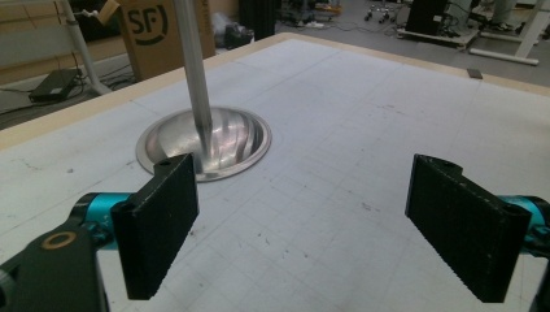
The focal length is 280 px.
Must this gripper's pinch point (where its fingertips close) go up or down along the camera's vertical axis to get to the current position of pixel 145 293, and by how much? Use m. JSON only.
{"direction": "down", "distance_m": 0.028}

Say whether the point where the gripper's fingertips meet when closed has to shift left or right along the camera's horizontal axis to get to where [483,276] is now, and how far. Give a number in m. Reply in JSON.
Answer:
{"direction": "right", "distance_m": 0.042}

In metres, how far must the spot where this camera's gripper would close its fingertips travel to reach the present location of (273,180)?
0.160

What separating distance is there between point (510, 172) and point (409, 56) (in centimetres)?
271.8

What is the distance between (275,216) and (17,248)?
0.197 meters

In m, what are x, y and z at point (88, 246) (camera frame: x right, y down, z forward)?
(-0.038, 0.018, 0.057)

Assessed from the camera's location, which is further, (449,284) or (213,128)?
(213,128)

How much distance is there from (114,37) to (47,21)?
2.316 ft

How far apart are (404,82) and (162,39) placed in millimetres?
1718

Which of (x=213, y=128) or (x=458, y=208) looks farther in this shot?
(x=213, y=128)

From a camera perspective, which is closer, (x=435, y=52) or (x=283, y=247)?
(x=283, y=247)

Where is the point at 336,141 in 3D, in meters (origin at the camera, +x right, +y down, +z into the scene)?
(0.071, -0.017, 0.326)

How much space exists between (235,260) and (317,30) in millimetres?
3442

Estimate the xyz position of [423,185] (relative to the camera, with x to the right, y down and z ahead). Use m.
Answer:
(0.050, 0.010, 0.095)

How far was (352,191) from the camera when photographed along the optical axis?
10.26 inches

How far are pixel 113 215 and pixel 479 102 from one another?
49.3 cm

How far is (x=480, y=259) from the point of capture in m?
0.070

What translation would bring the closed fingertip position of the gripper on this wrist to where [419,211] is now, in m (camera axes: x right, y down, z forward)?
(0.041, 0.012, -0.016)

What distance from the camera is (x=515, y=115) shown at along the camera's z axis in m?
0.382

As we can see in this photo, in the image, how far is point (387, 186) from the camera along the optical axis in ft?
0.878

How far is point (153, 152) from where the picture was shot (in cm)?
29.5

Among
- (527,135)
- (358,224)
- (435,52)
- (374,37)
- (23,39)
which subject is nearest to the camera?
(358,224)

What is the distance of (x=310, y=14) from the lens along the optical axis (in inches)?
137.84

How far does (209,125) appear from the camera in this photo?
0.313 m

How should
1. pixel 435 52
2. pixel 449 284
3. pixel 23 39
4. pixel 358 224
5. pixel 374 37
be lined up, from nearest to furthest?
pixel 449 284 < pixel 358 224 < pixel 23 39 < pixel 435 52 < pixel 374 37

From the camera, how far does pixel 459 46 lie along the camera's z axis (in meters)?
2.785

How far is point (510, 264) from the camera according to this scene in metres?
0.065
